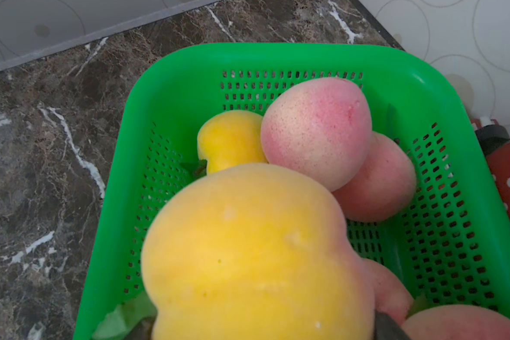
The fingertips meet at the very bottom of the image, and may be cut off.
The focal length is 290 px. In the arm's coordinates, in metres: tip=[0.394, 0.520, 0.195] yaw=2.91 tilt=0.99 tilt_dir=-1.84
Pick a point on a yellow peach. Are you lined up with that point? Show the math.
Yellow peach: pixel (255, 288)
Going straight down, the gripper lands at: (266, 329)
Error right in the image ≈ -0.004 m
Error up in the image ≈ 0.007 m
Image right, in the arm's axes = (cos(yaw), sin(yaw)) = (cos(2.91), sin(2.91)) = (-0.973, 0.230)
Image up, in the arm's axes = (-sin(yaw), cos(yaw)) = (-0.230, -0.973)
Move = error right · image right + error up · image up = -0.004 · (-0.973, 0.230) + 0.007 · (-0.230, -0.973) = (0.002, -0.008) m
New position = tip + move = (0.394, 0.520) + (0.002, -0.008) = (0.396, 0.512) m
Length of the move = √(0.002² + (-0.008)²) = 0.008 m
Lined up (within 0.02 m)? 0.008 < 0.02, so yes
